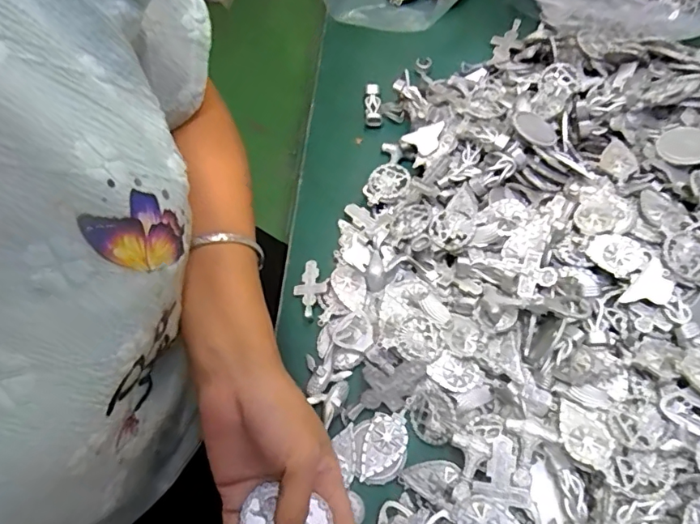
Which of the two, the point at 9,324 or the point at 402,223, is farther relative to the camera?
the point at 402,223

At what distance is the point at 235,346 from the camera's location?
0.994 feet

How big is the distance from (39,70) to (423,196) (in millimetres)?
277

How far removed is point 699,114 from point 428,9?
0.274 meters

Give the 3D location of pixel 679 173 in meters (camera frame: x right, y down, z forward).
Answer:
(0.248, -0.067, 0.388)

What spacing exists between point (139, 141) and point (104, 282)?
0.069 m

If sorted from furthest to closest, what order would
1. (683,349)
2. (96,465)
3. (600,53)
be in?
(600,53)
(683,349)
(96,465)

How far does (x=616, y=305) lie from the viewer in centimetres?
35.3

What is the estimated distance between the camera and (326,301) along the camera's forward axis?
0.392 metres

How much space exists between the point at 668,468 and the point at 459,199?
22.0 centimetres

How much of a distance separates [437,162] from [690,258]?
191 mm

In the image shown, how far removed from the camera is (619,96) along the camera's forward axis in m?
0.415

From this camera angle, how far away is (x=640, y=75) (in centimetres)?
41.9

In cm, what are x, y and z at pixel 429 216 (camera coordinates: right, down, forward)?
(6.1, -3.5, 39.6)

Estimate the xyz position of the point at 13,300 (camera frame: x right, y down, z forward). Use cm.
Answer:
(-13.1, 1.5, 20.2)

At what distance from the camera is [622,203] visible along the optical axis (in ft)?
1.225

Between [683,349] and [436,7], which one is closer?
[683,349]

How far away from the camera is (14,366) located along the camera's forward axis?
0.201 metres

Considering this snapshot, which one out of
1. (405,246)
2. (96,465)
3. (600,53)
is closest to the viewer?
(96,465)

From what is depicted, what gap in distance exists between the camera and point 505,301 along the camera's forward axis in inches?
13.62

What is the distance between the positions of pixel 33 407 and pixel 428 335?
0.234m

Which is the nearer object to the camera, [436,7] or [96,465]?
[96,465]

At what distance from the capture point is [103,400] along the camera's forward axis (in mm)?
230
